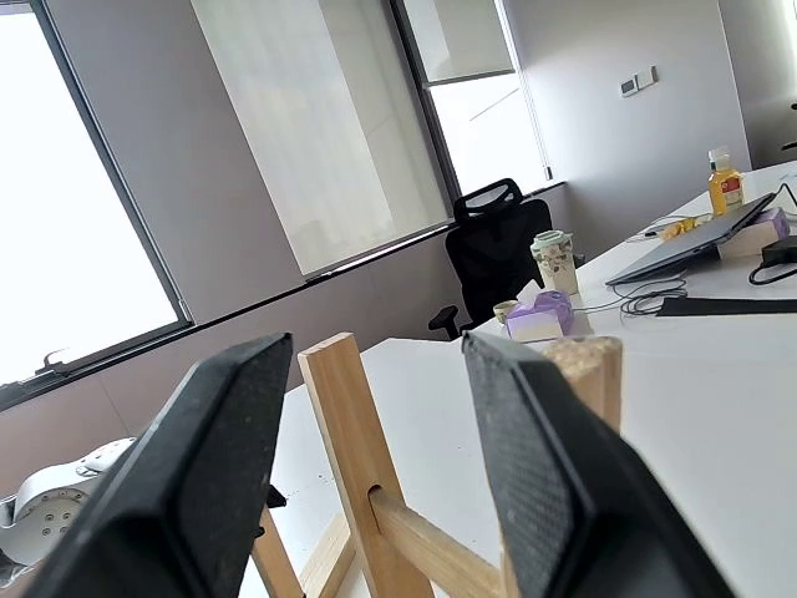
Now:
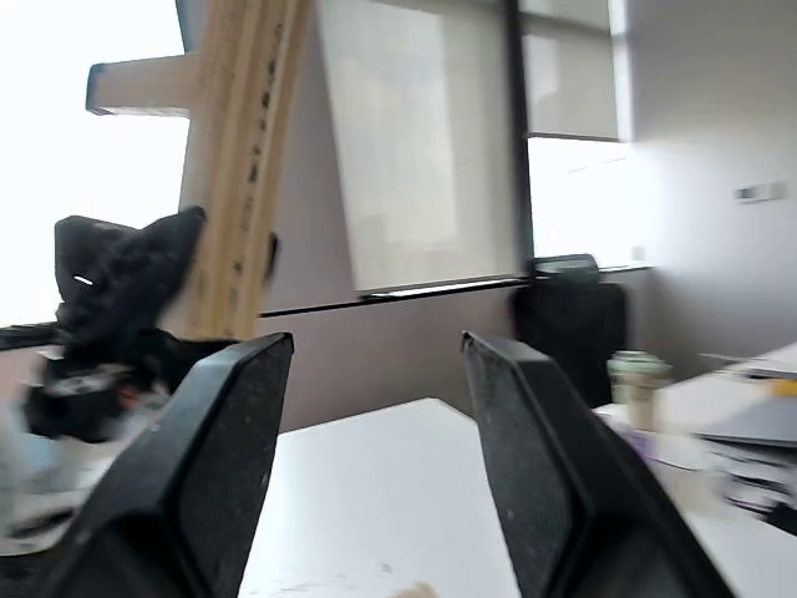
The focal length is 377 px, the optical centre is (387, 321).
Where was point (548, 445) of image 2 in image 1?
on the gripper
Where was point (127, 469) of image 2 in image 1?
on the gripper
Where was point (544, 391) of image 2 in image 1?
on the gripper
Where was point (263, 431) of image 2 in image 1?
on the gripper
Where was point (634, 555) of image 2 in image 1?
on the gripper
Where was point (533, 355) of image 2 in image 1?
on the gripper
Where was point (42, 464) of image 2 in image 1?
out of view
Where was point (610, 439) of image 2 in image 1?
on the gripper
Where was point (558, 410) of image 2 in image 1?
on the gripper
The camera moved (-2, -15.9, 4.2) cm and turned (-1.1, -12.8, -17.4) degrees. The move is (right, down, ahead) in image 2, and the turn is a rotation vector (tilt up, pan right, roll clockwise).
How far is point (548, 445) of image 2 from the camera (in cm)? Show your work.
Match in image 1: it moves with the camera, so can't triangulate
Estimated depth ≈ 5.9 cm
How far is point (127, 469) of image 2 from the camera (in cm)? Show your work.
Match in image 1: it moves with the camera, so can't triangulate
Estimated depth ≈ 5.7 cm
